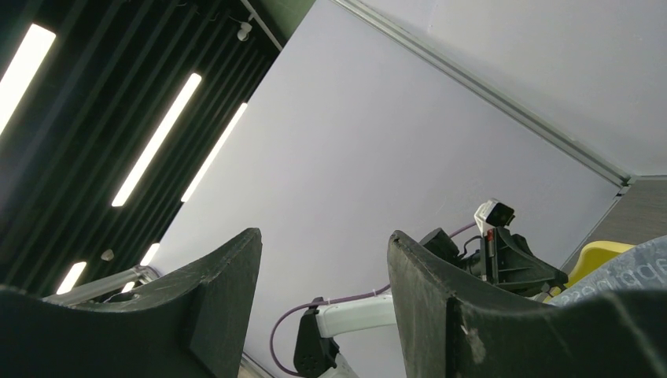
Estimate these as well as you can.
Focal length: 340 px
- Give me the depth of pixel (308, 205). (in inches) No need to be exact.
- approx. 39 in
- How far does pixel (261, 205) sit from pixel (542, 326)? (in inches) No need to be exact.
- approx. 39 in
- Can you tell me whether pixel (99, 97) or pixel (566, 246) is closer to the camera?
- pixel (566, 246)
